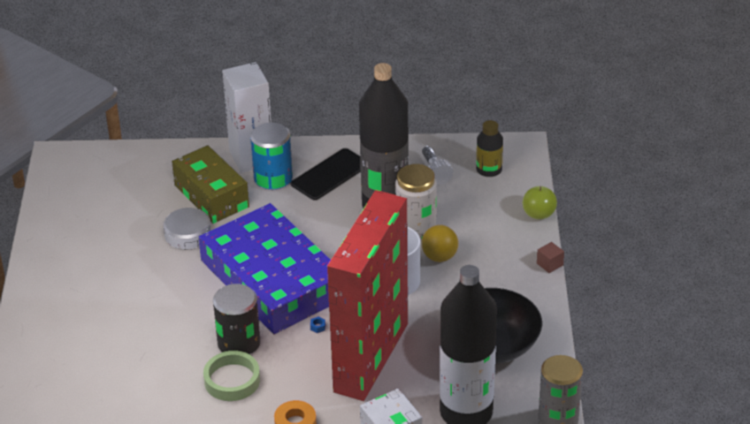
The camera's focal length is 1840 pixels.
Query: Please report the distance between the lens and pixel 331,5. Tell me briefly.
Result: Judging by eye, pixel 331,5 is 5.06 m from the camera.
Query: From the camera, how far is the bolt near 438,166? Answer in a sentence.
Result: The bolt near 438,166 lies at roughly 3.43 m from the camera.
Query: Which lies at the greater depth: pixel 288,68 or the jar near 418,195? Answer in a sentence.
Result: Of pixel 288,68 and the jar near 418,195, the one farther from the camera is pixel 288,68.
Query: From the camera, how far is the bottle near 489,150? Answer in a sentence.
Result: From the lens, the bottle near 489,150 is about 3.43 m away.
Query: Give me the depth of pixel 259,164. Answer in a sentence.
Result: From the viewpoint of this photo, pixel 259,164 is 3.42 m away.
Query: Is distance camera to the box near 245,109 smaller than 2 m? Answer yes or no.
Result: no
Query: which is nearer, pixel 258,146 or pixel 413,129
Answer in a sentence.
Result: Of pixel 258,146 and pixel 413,129, nearest the camera position is pixel 258,146.
